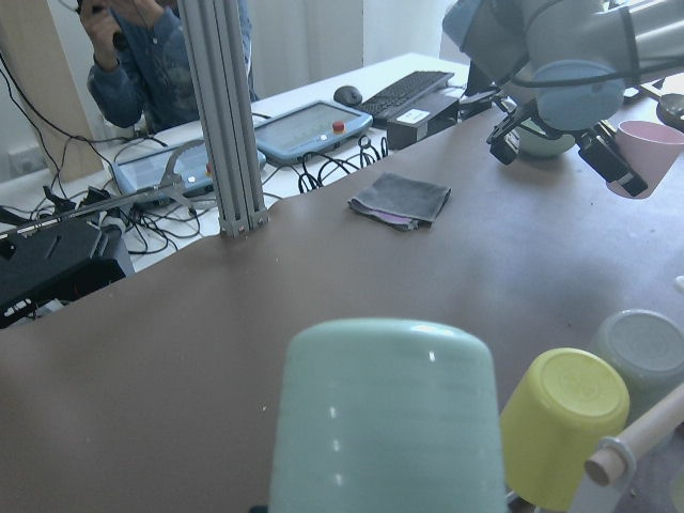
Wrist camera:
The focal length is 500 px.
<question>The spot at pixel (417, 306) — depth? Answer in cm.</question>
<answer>64.8 centimeters</answer>
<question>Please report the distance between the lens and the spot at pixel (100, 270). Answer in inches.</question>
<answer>29.0 inches</answer>
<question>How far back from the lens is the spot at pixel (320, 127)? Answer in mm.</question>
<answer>1404 millimeters</answer>
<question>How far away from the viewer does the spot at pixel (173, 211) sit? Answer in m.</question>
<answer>1.003 meters</answer>
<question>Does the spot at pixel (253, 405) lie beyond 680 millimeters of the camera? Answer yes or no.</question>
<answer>no</answer>
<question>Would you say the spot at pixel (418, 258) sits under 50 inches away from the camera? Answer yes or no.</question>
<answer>yes</answer>
